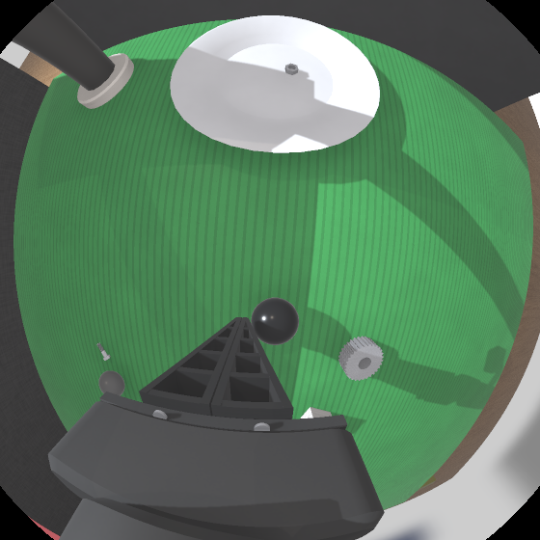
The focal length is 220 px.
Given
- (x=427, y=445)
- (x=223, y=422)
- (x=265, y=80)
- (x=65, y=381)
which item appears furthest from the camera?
(x=427, y=445)

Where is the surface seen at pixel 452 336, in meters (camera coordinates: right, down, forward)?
(0.260, 0.094, 0.218)

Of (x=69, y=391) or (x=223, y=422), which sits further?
(x=69, y=391)

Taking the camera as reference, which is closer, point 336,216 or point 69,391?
point 336,216

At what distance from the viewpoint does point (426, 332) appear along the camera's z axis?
214mm

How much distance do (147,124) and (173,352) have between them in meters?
0.252

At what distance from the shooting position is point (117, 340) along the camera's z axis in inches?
8.02

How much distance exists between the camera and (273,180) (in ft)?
0.608

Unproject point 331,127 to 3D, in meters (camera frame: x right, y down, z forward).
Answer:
(0.057, -0.132, 0.164)

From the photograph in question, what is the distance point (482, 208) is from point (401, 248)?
181mm

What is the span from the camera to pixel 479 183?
18.8 centimetres

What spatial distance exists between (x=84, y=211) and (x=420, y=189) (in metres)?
0.389

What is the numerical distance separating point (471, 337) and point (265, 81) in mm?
445

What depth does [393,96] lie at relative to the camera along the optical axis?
171 millimetres

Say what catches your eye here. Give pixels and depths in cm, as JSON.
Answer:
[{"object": "ball", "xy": [275, 321], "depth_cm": 16.2}, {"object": "bolt", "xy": [103, 351], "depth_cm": 19.9}, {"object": "gear", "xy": [358, 353], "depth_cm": 19.0}, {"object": "plate", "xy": [267, 99], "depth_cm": 16.8}, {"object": "nut", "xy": [292, 70], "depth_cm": 15.7}]

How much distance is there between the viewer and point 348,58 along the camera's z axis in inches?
5.85

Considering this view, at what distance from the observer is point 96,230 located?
0.606ft

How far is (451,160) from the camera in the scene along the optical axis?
0.183m
